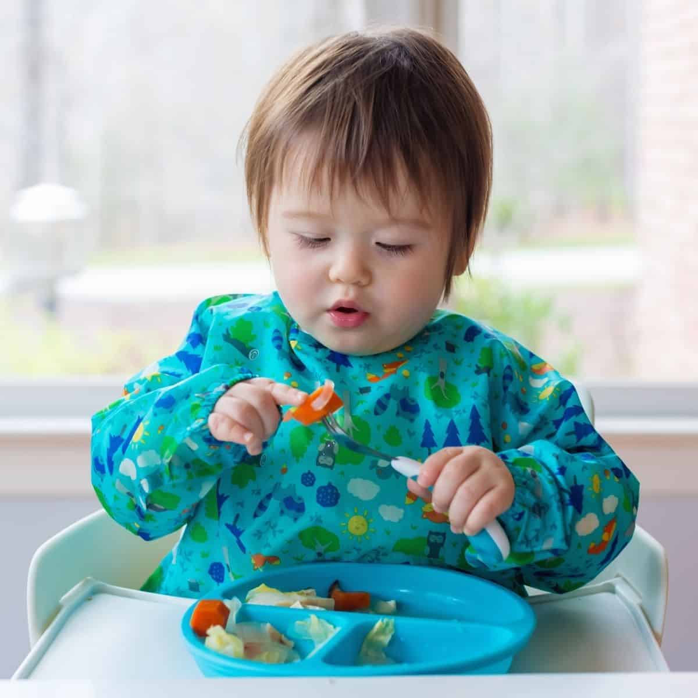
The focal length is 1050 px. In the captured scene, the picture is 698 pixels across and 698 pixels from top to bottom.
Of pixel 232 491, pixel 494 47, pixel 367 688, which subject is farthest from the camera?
pixel 494 47

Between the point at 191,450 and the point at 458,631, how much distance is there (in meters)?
0.27

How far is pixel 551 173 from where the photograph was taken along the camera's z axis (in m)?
1.83

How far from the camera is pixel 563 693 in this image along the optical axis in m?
0.54

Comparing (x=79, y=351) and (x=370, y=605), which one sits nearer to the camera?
(x=370, y=605)

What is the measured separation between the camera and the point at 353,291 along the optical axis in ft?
3.01

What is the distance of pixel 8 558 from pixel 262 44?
0.94 metres

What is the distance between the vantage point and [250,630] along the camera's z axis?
0.78 metres

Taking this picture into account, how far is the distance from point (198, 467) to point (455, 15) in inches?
41.2

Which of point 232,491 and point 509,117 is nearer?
point 232,491

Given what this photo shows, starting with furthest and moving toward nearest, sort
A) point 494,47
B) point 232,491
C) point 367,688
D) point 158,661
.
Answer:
point 494,47 > point 232,491 > point 158,661 > point 367,688

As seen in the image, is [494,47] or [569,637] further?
[494,47]

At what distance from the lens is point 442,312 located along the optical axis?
3.63 ft

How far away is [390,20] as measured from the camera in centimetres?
165

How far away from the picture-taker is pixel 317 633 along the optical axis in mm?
778

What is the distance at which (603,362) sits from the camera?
190cm

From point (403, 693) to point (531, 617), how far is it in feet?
0.97

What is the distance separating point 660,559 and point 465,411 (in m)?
0.22

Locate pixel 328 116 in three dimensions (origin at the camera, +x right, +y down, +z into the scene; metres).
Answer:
(-0.02, -0.21, 0.93)

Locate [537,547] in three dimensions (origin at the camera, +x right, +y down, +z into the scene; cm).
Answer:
(16, 17, 88)

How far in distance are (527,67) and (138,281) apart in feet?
2.51

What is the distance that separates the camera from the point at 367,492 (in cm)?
95

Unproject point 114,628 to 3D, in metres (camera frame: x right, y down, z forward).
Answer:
(-0.19, 0.23, 0.86)
